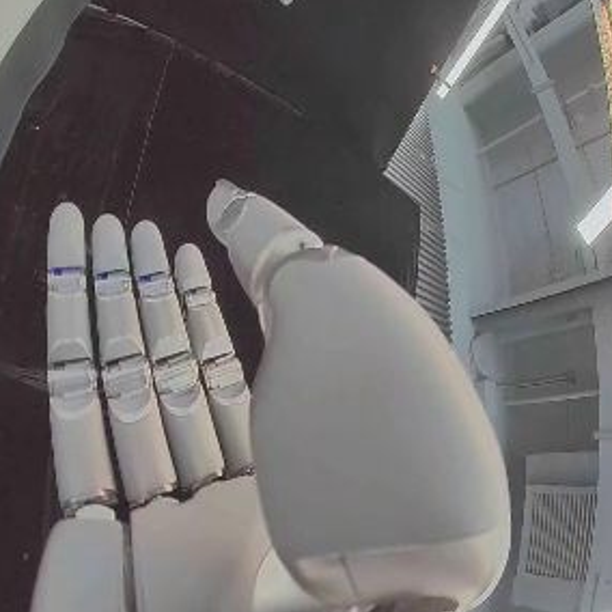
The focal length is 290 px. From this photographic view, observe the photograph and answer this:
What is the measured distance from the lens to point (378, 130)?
1.03 metres

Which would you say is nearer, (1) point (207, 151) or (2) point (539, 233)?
(1) point (207, 151)

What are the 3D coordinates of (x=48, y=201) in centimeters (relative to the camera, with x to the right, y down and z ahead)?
(-59.3, -19.5, 49.2)

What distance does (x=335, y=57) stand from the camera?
81.9 cm

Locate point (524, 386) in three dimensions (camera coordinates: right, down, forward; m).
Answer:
(1.660, 0.488, 1.840)

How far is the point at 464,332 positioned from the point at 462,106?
2.25 m

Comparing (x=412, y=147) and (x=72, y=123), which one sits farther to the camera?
(x=412, y=147)

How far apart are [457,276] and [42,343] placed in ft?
6.98

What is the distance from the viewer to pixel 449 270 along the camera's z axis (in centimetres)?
176.7

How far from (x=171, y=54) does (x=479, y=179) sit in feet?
9.40

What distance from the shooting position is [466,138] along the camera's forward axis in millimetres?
2535

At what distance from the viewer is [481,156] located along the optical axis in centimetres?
270.0

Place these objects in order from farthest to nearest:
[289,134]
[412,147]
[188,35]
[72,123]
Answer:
1. [412,147]
2. [289,134]
3. [188,35]
4. [72,123]

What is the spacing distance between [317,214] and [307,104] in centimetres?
31.4

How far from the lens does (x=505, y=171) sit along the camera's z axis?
2505mm

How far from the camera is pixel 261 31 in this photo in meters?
0.71

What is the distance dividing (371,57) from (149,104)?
72.2cm

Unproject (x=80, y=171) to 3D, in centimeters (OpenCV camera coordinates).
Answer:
(-53.7, -26.1, 53.9)

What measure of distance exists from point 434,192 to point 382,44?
112.3 cm

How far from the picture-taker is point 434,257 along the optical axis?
1645 millimetres

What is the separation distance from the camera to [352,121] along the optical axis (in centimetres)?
98.5

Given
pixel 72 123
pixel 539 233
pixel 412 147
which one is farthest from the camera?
pixel 539 233

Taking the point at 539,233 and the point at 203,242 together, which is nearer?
the point at 203,242
